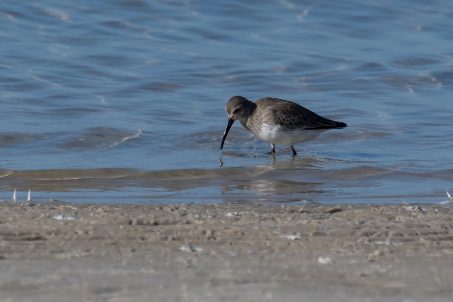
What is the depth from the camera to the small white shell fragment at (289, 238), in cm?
836.7
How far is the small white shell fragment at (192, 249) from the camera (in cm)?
780.1
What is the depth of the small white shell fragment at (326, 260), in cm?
740.2
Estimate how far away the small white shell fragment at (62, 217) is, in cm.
903.9
